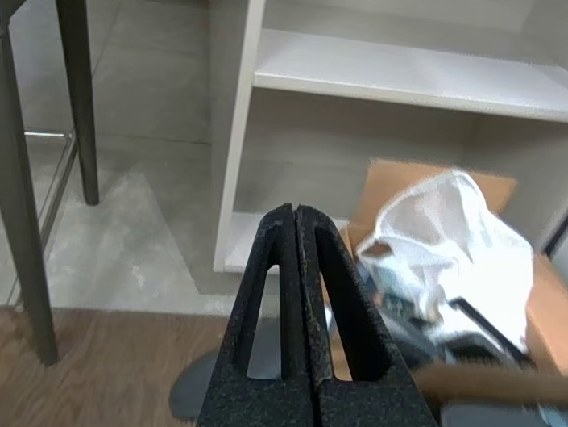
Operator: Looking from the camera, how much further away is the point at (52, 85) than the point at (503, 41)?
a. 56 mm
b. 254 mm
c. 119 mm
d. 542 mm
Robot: d
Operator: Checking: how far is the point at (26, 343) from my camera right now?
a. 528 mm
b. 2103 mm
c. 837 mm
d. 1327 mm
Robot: c
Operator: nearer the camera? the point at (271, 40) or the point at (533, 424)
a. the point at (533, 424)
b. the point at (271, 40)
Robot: a
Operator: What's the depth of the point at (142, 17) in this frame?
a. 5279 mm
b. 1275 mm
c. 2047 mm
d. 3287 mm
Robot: c
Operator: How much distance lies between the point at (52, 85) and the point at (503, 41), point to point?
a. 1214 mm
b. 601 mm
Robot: a
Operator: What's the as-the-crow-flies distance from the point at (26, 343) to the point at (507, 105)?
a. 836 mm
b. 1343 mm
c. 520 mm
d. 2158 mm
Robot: a
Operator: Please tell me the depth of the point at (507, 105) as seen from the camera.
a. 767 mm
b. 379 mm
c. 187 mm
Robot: a
